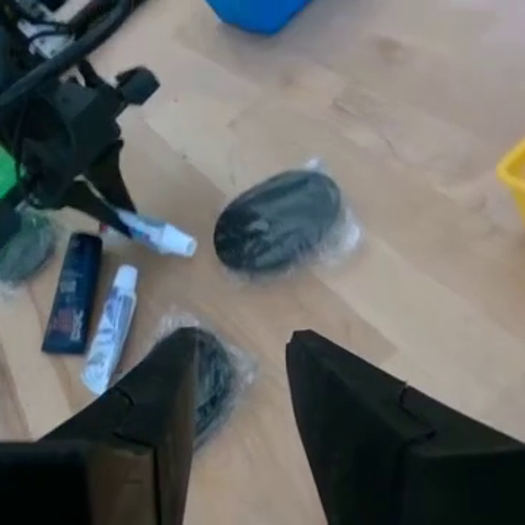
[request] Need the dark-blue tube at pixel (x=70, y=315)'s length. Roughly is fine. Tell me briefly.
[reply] 10 centimeters end to end.
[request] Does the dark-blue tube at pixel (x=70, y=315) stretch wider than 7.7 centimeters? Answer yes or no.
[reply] no
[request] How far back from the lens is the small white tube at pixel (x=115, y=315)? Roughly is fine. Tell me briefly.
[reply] Maybe 35 centimeters.
